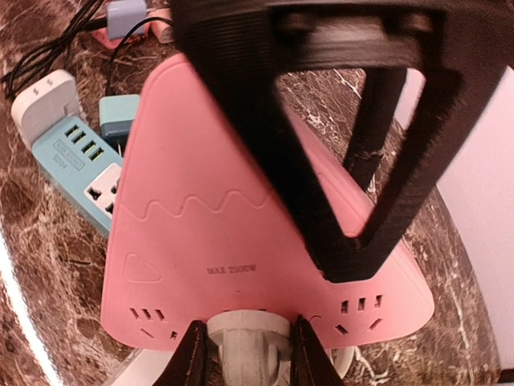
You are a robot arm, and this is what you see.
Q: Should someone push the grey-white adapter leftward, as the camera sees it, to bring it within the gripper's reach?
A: no
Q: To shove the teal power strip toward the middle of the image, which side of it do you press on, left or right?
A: left
